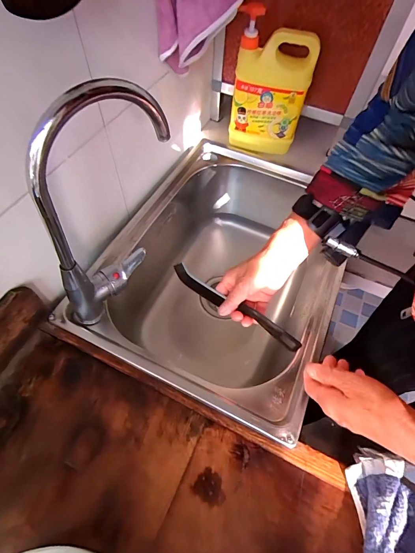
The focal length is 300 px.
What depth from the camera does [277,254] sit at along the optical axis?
40.1 centimetres

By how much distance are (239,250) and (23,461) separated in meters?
0.570

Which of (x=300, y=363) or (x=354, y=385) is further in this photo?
(x=300, y=363)

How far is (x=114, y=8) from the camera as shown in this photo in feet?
1.297

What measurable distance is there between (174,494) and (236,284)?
10.29 inches

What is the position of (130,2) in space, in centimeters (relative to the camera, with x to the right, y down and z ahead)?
(-10.0, -35.7, 39.2)

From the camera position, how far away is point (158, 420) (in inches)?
14.90

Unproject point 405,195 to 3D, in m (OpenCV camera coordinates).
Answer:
(0.231, -0.095, 0.352)

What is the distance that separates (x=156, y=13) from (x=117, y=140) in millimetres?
176

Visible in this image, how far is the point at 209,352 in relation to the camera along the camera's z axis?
2.091 feet

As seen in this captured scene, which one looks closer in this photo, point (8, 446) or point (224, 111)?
point (8, 446)

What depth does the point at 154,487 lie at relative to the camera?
344mm

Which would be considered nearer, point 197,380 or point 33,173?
point 33,173

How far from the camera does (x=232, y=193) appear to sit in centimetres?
74.4

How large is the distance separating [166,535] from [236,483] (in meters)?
0.090

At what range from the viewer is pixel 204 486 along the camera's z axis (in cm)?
34.5

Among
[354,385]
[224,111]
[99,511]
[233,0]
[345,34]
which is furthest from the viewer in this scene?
[224,111]

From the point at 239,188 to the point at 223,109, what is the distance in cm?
21.0

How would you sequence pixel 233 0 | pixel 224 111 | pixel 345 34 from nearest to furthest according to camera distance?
1. pixel 233 0
2. pixel 345 34
3. pixel 224 111

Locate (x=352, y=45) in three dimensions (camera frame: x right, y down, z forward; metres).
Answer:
(0.267, -0.428, 0.557)

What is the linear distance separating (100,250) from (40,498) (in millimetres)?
357

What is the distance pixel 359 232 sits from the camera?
38.8 cm

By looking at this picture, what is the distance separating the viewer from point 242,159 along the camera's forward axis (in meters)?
0.681
